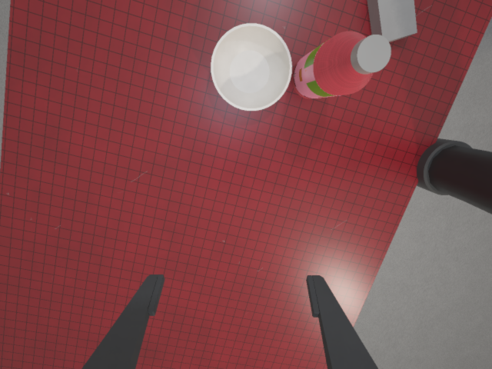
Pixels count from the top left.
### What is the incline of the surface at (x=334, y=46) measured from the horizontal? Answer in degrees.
approximately 63°

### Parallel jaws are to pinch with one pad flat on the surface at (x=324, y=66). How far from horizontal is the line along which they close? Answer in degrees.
approximately 27°

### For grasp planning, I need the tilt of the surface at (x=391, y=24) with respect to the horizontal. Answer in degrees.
approximately 0°

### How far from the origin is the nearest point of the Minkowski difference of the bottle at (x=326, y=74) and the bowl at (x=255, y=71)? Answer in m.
approximately 0.008 m

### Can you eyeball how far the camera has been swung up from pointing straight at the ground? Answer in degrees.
approximately 16°

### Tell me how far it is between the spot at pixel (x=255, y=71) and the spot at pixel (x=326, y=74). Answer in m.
approximately 0.143 m

